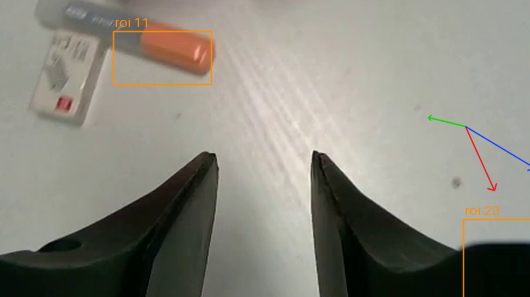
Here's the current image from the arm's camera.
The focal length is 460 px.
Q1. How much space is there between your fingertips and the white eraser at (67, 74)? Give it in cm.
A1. 19.2 centimetres.

